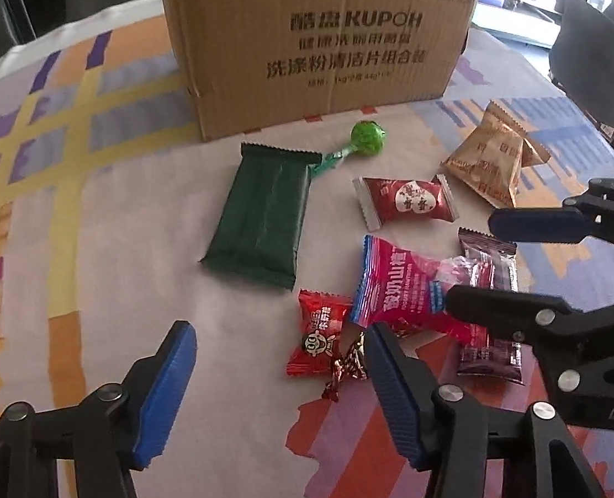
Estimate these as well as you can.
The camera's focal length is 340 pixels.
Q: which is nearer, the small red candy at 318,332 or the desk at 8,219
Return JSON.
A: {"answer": "small red candy"}
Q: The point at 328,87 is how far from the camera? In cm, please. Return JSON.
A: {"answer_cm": 23.0}
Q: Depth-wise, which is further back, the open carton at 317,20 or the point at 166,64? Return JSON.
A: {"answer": "point at 166,64"}
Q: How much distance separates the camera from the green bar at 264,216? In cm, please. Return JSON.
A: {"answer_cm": 19.1}
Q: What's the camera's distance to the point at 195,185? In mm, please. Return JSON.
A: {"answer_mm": 213}
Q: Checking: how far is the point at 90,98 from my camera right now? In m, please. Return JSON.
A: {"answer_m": 0.268}
